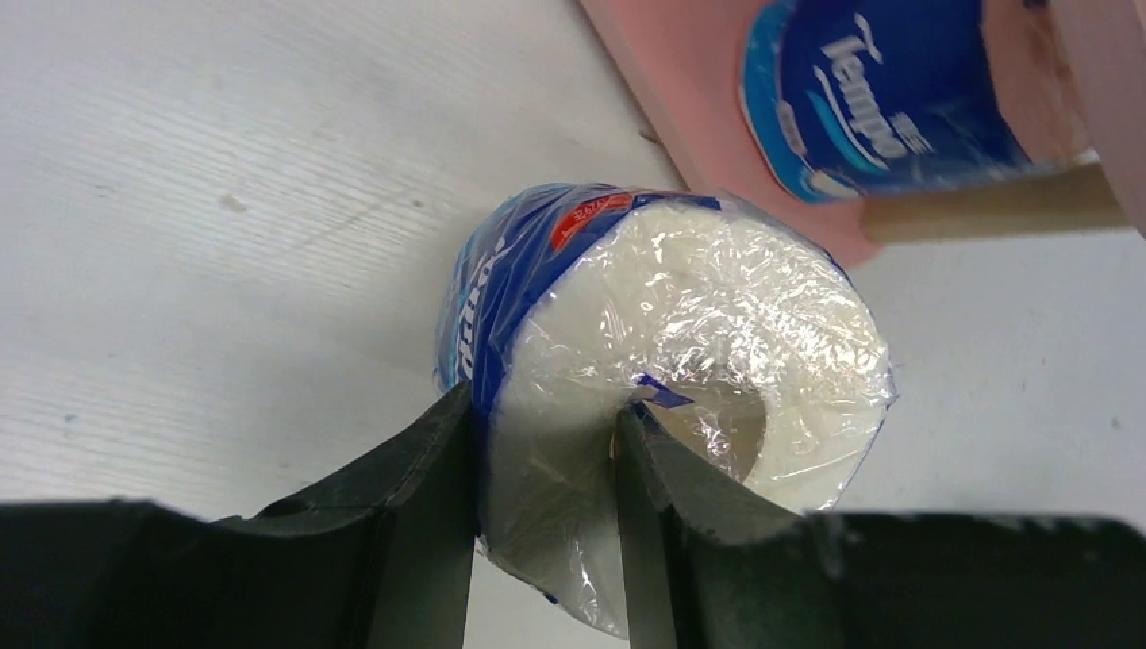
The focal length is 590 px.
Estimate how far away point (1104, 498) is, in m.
0.52
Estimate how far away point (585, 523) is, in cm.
12.9
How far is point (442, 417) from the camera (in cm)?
11.7
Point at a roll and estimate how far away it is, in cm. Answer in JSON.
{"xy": [634, 294], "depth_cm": 12.3}
